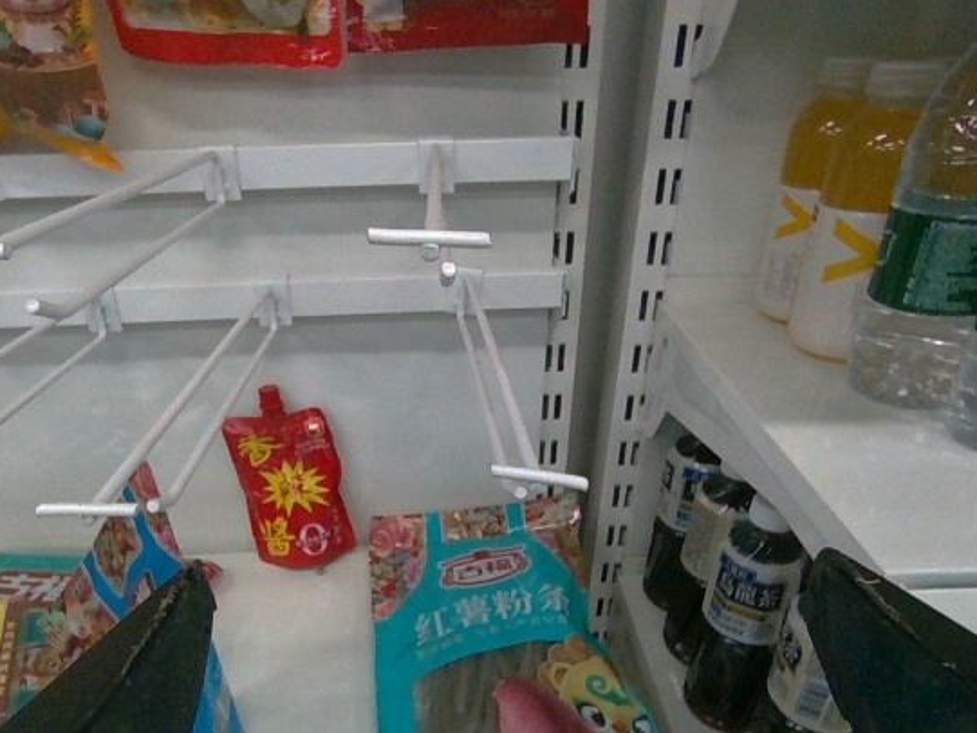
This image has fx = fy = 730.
Prompt: For a robot that picked up the red pouch, which way would it carry it to reach the dark cola bottle, left or right in the frame?
Response: Right

Prompt: Using the dark cola bottle as the anchor, which vertical direction in the image is the red pouch? Answer up or down.
Response: Up

Prompt: The green label is the target. Does the red pouch need to go farther from the camera or closer to it to reach it? Answer with one word.
Response: Closer

Prompt: Is the red pouch wider than 2 inches in width?
Response: Yes

Prompt: Which horizontal direction does the green label take toward the dark cola bottle in this image, right or left?
Response: Left

Prompt: Which way in the image, up or down, should the robot move the red pouch to put it at the green label?
Response: Up

